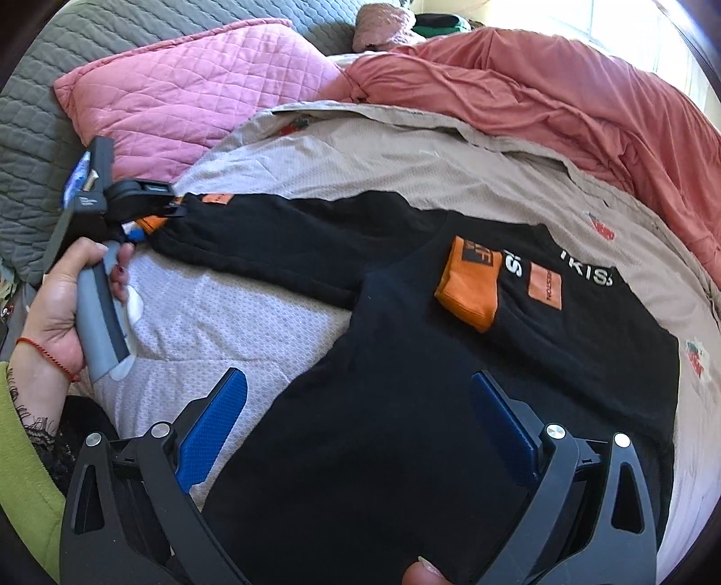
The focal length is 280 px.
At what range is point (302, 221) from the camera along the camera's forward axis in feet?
0.92

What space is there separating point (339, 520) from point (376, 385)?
0.09m

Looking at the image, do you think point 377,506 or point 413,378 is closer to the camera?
point 377,506

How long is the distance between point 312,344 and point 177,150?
0.43 m

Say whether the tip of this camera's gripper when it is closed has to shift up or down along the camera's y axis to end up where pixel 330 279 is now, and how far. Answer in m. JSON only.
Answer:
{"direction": "up", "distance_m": 0.050}

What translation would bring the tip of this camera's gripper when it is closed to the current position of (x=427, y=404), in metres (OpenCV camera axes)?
(0.043, 0.032, 0.032)

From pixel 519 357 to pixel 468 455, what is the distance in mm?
85

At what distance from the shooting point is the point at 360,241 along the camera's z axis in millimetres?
257

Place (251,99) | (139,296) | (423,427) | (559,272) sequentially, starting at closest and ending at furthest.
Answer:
(423,427)
(139,296)
(559,272)
(251,99)

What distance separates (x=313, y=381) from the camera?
16.2cm

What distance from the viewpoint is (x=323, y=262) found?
0.790ft

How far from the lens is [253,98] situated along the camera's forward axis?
0.45 metres

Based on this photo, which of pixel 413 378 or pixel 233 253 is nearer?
pixel 413 378

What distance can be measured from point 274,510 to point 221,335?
137mm

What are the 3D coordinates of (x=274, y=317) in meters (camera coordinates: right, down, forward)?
(-0.067, 0.017, 0.213)

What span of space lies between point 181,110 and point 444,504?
62.9cm

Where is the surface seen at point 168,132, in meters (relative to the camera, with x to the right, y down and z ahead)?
(-0.329, -0.284, 0.332)

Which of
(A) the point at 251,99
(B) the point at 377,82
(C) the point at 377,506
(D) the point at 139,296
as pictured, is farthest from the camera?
(B) the point at 377,82

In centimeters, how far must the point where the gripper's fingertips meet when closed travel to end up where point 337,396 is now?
4.2

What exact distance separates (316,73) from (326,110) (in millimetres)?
231

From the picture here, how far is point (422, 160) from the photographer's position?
36.8 centimetres

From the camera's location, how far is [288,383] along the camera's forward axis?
179mm

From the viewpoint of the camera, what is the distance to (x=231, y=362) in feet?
0.61

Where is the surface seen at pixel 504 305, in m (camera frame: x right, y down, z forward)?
(0.121, 0.008, 0.205)

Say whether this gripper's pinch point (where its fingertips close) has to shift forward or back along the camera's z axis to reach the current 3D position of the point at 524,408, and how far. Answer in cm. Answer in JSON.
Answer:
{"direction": "back", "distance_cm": 5.2}

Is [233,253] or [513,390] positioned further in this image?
[233,253]

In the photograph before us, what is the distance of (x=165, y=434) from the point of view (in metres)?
0.06
